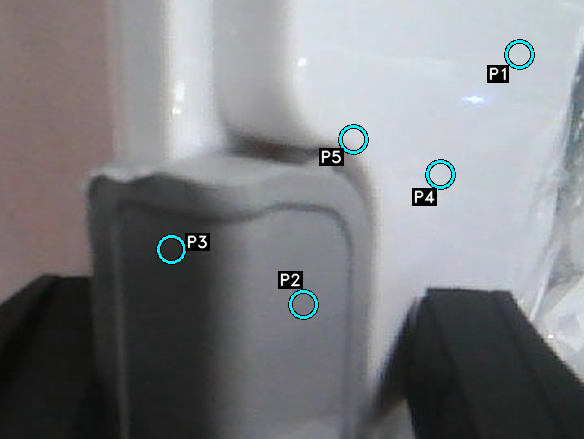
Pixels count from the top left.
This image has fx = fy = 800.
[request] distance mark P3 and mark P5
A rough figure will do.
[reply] 31 millimetres
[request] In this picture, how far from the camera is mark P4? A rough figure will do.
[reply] 127 millimetres
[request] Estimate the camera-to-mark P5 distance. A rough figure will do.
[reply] 102 millimetres
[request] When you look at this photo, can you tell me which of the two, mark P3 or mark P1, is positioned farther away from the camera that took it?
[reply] mark P1
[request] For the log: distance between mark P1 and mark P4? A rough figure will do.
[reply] 34 millimetres
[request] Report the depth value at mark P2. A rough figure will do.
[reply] 94 millimetres
